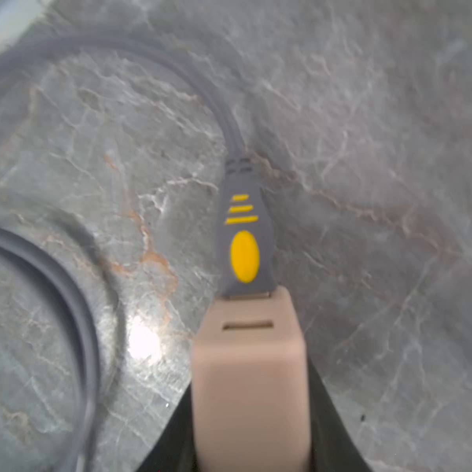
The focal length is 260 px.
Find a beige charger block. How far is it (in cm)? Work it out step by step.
Location: (249, 387)
Edges: (192, 384), (307, 378)
Span in the image = sqrt((307 - 192)**2 + (384 - 378)**2) = 115 px
Real span ~ 2.4 cm
Distance from the camera = focal length * real span / span in the image = 260 * 2.4 / 115 = 5.4 cm
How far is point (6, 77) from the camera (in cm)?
9.1
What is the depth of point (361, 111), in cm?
8.7
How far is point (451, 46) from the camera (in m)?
0.08
